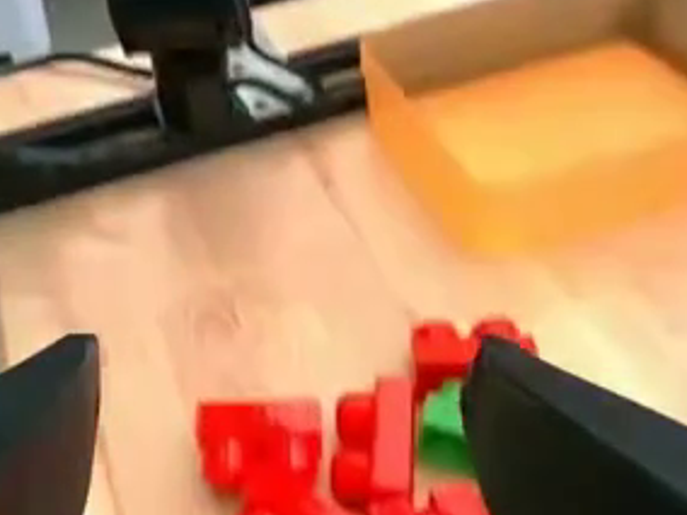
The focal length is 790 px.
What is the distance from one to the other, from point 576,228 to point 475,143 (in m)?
0.104

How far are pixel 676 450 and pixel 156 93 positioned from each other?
53.8cm

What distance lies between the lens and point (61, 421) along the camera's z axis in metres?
0.081

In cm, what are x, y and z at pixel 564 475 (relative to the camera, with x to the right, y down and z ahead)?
(2.2, 2.2, 8.6)

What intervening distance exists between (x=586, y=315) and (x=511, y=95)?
8.33 inches

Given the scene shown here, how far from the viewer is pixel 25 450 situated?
0.070 m

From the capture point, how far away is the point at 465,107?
615mm

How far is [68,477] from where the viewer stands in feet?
0.277

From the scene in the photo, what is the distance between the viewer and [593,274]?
505mm

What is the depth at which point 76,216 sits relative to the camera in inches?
21.35

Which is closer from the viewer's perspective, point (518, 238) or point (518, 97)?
point (518, 238)

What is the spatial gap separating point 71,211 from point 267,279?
16.0 centimetres

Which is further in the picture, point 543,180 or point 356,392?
point 543,180

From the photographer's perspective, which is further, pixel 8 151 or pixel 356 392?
pixel 8 151

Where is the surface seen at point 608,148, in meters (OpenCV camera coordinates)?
(0.181, -0.077, 0.580)

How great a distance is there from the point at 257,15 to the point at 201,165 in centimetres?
20.9

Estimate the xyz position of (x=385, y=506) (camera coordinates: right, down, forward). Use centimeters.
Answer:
(1.7, 11.2, 36.6)

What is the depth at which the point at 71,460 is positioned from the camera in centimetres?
8.5

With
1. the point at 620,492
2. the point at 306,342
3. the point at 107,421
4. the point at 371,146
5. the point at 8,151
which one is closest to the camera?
the point at 620,492

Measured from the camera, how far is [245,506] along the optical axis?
0.373 metres

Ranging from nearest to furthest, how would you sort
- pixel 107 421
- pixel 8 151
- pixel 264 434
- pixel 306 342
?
pixel 264 434 → pixel 107 421 → pixel 306 342 → pixel 8 151

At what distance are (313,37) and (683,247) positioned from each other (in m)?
0.341

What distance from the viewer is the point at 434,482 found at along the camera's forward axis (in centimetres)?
40.1
